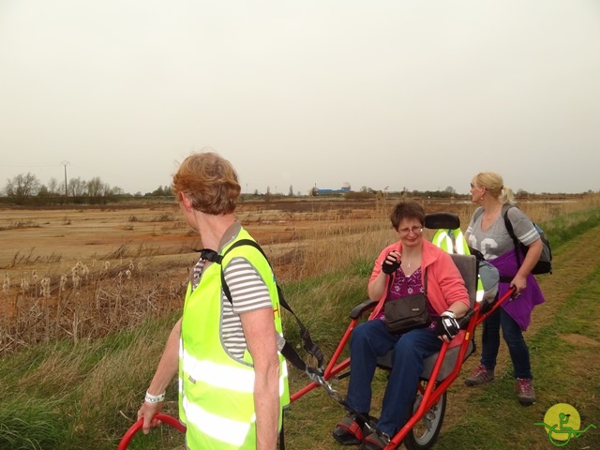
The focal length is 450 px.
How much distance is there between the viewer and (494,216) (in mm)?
4230

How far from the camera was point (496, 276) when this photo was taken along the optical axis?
150 inches

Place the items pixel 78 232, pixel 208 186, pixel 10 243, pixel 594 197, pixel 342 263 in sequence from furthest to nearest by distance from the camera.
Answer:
pixel 594 197 > pixel 78 232 > pixel 10 243 > pixel 342 263 > pixel 208 186

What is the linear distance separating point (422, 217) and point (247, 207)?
4464cm

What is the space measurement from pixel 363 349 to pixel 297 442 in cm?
96

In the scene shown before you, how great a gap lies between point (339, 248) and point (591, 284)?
14.8 ft

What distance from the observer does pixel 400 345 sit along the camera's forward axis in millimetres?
3033

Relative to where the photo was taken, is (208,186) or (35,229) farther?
(35,229)

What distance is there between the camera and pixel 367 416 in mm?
2920

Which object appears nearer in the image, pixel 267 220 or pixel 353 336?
pixel 353 336

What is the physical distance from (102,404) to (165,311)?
3.21 m

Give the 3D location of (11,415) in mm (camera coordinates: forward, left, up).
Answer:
(2908, 1853, -1226)

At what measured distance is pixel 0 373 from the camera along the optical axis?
378 cm

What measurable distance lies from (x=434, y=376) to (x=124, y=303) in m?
4.74

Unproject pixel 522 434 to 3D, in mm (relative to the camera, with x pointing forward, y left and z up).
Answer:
(3537, -1741, -1638)

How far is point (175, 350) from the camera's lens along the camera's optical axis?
190 cm

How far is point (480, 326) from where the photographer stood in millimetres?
6258

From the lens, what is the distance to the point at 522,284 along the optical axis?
12.8 feet

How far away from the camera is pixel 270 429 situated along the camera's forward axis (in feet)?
4.72

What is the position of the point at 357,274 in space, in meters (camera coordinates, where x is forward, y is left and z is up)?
(7.78, -0.99, -0.85)

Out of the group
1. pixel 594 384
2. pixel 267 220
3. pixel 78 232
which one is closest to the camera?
pixel 594 384

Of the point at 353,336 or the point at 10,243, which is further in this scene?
the point at 10,243

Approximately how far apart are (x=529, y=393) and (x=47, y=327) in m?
4.84
